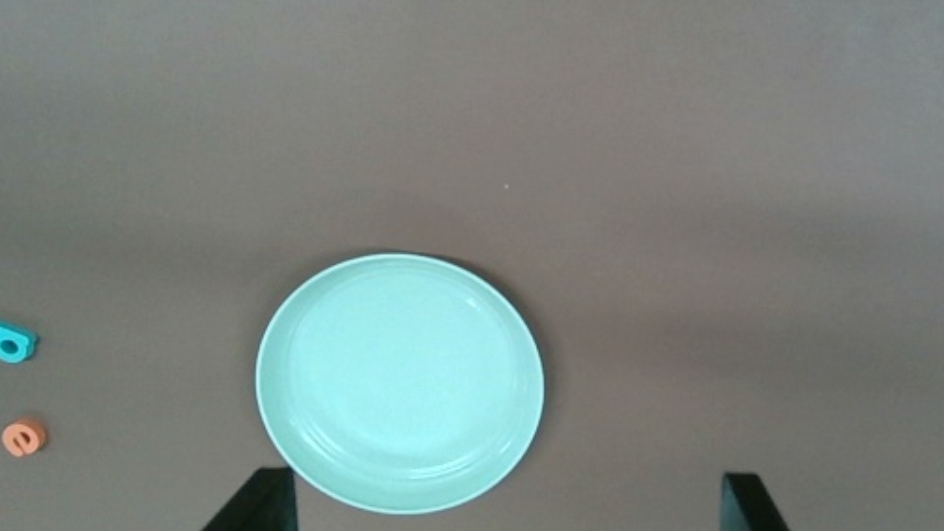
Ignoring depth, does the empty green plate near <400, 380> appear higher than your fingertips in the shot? Yes.
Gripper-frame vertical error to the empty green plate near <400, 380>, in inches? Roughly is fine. down by 4
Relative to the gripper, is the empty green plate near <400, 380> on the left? Yes.
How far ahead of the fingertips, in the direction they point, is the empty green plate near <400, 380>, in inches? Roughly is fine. 14
